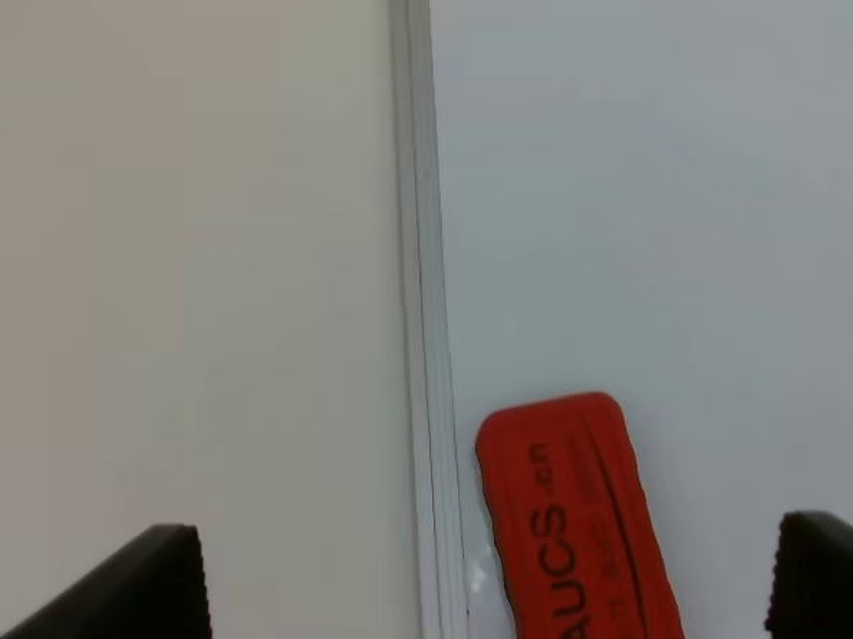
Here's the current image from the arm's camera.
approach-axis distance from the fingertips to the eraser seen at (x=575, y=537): 0.15 metres
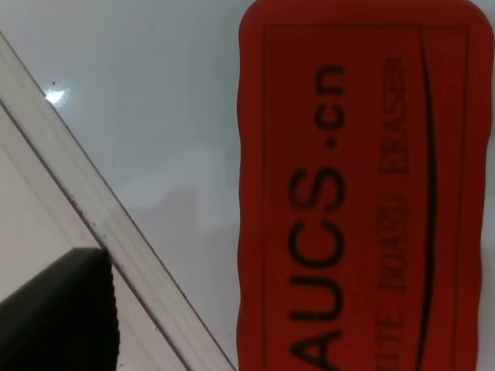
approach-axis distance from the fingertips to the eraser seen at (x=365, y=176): 0.04 metres
